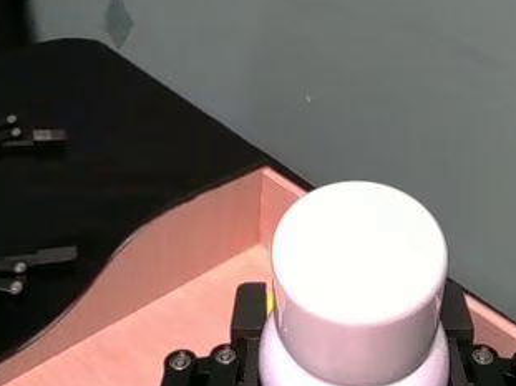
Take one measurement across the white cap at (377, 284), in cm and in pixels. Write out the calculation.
Real span ≈ 3.1 cm
Opposite edges: (274, 284), (443, 284)
Span in the image = 443 − 274 = 169 px
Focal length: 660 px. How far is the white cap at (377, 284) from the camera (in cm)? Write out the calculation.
Distance = focal length × real span ÷ span in the image = 660 × 3.1 ÷ 169 = 12.1 cm
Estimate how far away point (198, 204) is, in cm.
34.6
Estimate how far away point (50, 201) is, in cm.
55.1
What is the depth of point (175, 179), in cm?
59.6
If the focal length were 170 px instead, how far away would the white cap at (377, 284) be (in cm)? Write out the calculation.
Distance = focal length × real span ÷ span in the image = 170 × 3.1 ÷ 169 = 3.1 cm
